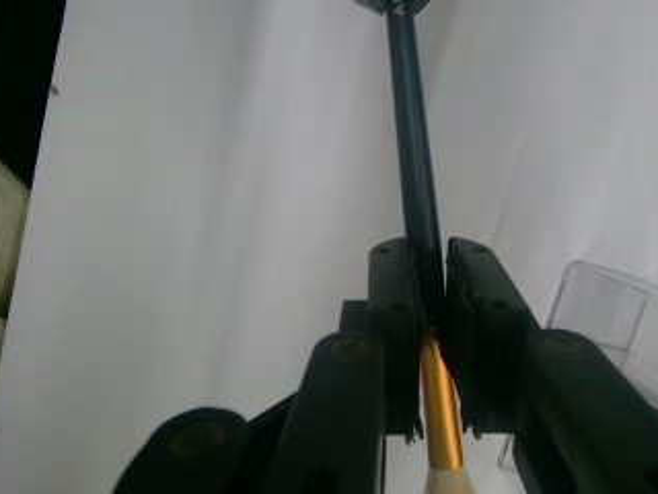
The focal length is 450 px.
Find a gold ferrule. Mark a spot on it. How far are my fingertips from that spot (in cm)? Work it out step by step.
Where the fingertips would meet: at (423, 273), depth: about 11.2 cm
Gold ferrule: at (439, 392), depth: about 9.2 cm
Forward = object depth - fingertip depth = 9.2 - 11.2 = -2.0 cm
Right of the fingertips: about 0.2 cm
Down from the fingertips: about 2.3 cm
Total distance = sqrt(forward^2 + right^2 + down^2) = sqrt((-2.0)^2 + 0.2^2 + 2.3^2) = 3.1 cm
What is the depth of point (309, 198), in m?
0.201
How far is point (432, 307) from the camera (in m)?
0.092
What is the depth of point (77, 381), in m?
0.192
